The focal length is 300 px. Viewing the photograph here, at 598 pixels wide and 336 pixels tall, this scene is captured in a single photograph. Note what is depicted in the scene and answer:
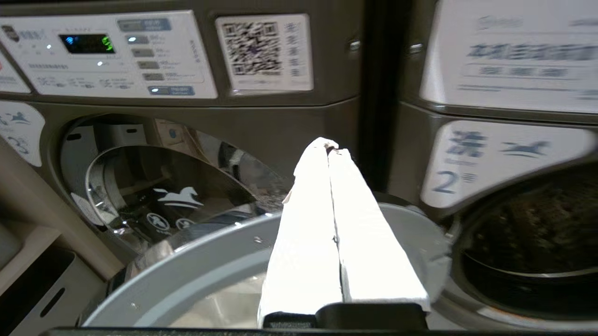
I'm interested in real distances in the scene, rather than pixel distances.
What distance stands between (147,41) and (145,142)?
0.19 m

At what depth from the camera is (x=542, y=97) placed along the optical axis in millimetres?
299

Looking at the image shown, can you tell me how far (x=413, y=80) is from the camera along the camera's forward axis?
33.7cm

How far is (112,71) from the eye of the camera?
0.39 m

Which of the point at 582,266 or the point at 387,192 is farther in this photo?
the point at 582,266

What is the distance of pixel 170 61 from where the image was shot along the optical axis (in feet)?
1.19

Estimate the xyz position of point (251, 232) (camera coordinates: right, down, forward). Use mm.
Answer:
(-44, 58, 282)

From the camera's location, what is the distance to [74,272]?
871mm

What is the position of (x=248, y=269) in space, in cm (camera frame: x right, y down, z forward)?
(-5.0, 10.1, 30.6)

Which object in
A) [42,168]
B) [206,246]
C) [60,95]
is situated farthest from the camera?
[42,168]

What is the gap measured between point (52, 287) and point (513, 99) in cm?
108.7

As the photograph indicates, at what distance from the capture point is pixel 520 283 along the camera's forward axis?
681 millimetres

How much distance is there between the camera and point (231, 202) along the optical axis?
0.57m

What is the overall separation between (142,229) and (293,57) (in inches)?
22.02

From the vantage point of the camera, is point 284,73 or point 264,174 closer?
point 284,73

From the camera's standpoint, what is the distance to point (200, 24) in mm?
329

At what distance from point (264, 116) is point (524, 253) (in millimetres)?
737

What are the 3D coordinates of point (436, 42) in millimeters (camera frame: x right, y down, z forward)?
(133, -124, 296)

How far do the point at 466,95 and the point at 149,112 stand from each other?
0.40 m

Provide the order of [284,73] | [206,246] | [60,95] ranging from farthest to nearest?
[60,95] → [284,73] → [206,246]

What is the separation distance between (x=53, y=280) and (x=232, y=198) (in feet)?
2.14

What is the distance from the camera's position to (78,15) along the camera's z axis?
0.35 m

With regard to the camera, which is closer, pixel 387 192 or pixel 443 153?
pixel 443 153
